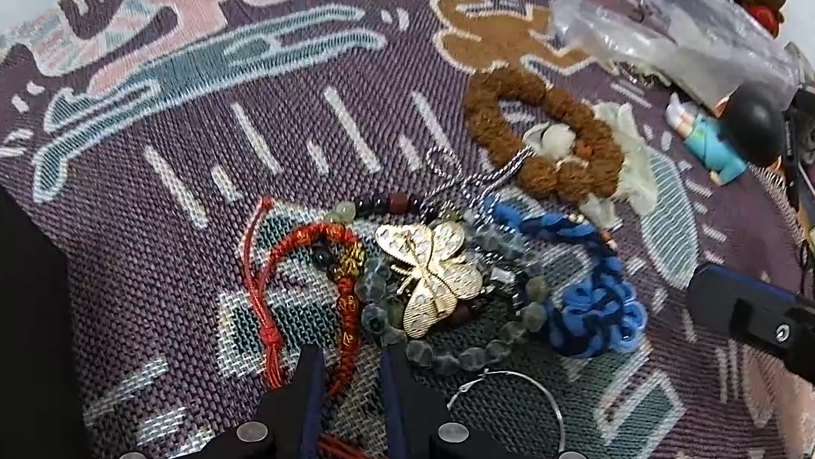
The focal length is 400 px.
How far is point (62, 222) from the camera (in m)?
0.147
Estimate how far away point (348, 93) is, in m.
0.196
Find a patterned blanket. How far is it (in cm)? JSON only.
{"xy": [300, 71], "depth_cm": 20.4}
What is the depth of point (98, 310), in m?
0.131
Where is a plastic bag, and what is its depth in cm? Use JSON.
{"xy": [652, 15], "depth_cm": 23.2}
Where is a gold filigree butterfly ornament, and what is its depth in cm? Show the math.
Pixel: (443, 277)
Edges: (418, 224), (447, 317)
Size in the image = sqrt((447 - 418)^2 + (317 - 224)^2) = 97 px
Actual size ≈ 3.5 cm
Distance = focal length * actual size / size in the image = 400 * 3.5 / 97 = 14.4 cm
